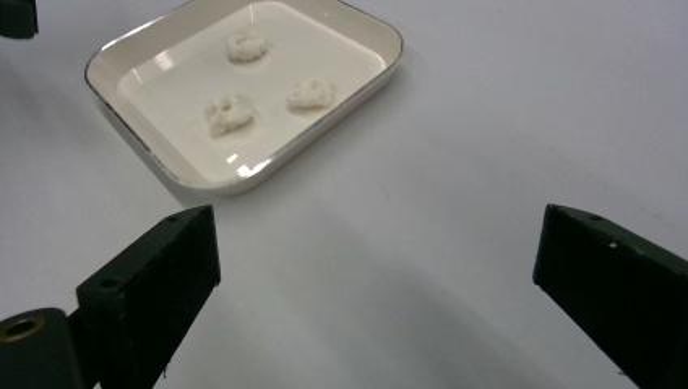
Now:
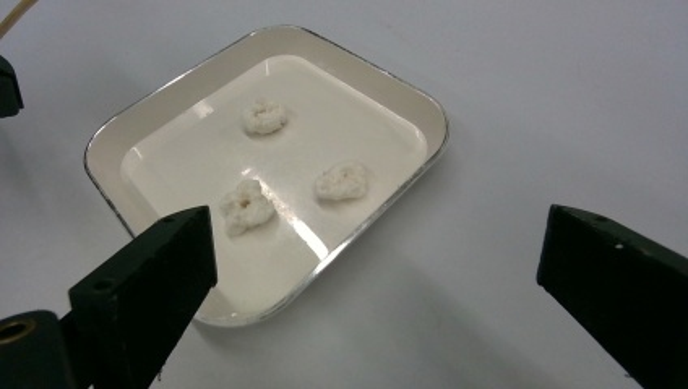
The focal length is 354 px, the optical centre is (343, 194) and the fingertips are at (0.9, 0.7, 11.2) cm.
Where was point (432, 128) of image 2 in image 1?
[389, 50]
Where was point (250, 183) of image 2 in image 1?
[231, 92]
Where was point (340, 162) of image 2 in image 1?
[310, 80]
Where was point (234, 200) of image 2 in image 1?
[217, 104]
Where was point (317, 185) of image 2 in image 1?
[289, 95]
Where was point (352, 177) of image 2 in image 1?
[320, 88]
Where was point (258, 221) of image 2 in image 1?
[237, 120]
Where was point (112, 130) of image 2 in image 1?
[112, 52]
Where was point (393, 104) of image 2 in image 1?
[358, 35]
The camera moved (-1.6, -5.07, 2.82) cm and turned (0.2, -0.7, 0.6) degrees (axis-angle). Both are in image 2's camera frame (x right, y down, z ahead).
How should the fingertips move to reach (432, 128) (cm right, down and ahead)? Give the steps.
In image 1: (389, 50)
Lens distortion: small
Corrected for the turn = (389, 50) rotated by (-0.2, 0.7, -0.6) degrees = (392, 51)
Parallax in y = 51 − 128 = -77 px
Pixels from centre = 51 − 194 = -143 px
Depth = (focal length × move down − pixels from centre × move ahead) ÷ parallax = (354 × (-5.07) − (-143) × 2.82) ÷ (-77) = (-1794.78 − (-403.26)) ÷ (-77) = -1391.52 ÷ (-77) = 18.1 cm
Right of the camera = (x − centre x) × depth ÷ focal length = (432 − 343) × 18.1 ÷ 354 = 4.6 cm
Down from the camera = (y − centre y) × depth ÷ focal length = (128 − 194) × 18.1 ÷ 354 = -3.4 cm
From the fingertips = (right, down, depth) − fingertips = (4.6, -3.4, 18.1) − (0.9, 0.7, 11.2) = (3.7, -4.1, 6.9) cm
If I closed now, would that point be between the fingertips? no
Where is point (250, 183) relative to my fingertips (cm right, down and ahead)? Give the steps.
In image 1: (231, 92)
Lens distortion: small
Corrected for the turn = (231, 92) rotated by (-0.2, 0.7, -0.6) degrees = (235, 95)
Parallax in y = 95 − 183 = -88 px
Pixels from centre = 95 − 194 = -99 px
Depth = (focal length × move down − pixels from centre × move ahead) ÷ parallax = (354 × (-5.07) − (-99) × 2.82) ÷ (-88) = (-1794.78 − (-279.18)) ÷ (-88) = -1515.6 ÷ (-88) = 17.2 cm
Right of the camera = (x − centre x) × depth ÷ focal length = (250 − 343) × 17.2 ÷ 354 = -4.5 cm
Down from the camera = (y − centre y) × depth ÷ focal length = (183 − 194) × 17.2 ÷ 354 = -0.5 cm
From the fingertips = (right, down, depth) − fingertips = (-4.5, -0.5, 17.2) − (0.9, 0.7, 11.2) = (-5.4, -1.2, 6.0) cm
If I closed now, would that point be between the fingertips? no
